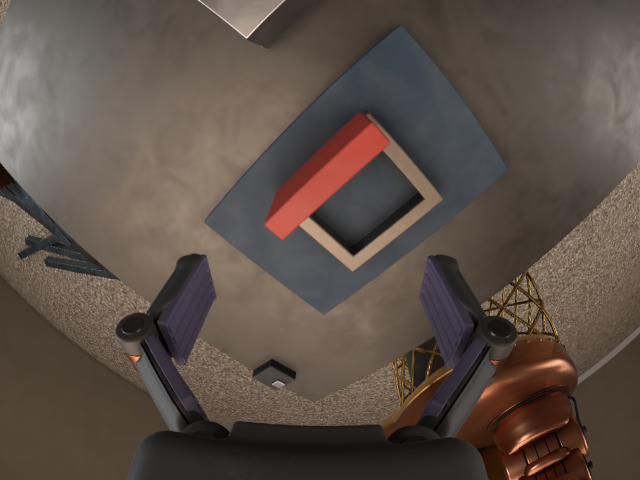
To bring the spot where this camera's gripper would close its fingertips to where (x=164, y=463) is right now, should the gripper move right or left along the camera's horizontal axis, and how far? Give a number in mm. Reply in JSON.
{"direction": "left", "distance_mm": 27}

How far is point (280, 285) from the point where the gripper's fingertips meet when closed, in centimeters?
27.6

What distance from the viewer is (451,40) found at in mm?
248

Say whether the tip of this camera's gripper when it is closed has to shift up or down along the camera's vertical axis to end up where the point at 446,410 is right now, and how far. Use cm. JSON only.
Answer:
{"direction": "down", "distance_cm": 2.8}

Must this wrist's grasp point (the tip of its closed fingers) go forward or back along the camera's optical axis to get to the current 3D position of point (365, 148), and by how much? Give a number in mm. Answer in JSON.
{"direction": "forward", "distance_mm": 83}

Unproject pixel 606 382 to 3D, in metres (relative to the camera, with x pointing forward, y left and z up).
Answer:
(1.935, -2.948, -1.466)

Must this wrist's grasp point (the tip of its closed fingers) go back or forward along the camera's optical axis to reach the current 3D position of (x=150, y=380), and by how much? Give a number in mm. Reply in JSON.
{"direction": "back", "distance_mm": 57}

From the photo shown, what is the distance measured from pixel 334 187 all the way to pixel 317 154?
0.202 ft

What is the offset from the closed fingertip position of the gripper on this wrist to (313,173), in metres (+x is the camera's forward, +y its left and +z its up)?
(0.100, 0.004, 0.068)

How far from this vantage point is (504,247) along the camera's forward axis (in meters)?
0.370

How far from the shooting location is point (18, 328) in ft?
4.896

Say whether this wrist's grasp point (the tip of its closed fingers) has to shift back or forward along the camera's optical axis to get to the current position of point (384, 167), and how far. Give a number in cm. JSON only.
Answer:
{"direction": "forward", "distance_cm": 17.1}

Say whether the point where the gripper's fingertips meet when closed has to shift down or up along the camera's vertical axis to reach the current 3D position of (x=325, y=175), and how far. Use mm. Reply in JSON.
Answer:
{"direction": "up", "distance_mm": 65}

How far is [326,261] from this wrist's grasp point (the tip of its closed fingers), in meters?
0.230

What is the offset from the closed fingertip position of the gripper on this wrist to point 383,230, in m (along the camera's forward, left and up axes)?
(0.187, -0.069, 0.027)

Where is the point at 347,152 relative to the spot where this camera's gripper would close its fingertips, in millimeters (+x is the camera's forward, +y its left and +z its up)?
(85, -22, 81)

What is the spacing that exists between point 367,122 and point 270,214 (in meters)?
0.109

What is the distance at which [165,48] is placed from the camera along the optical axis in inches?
9.95

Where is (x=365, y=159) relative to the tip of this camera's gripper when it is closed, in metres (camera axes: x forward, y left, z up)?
(0.087, -0.035, 0.076)
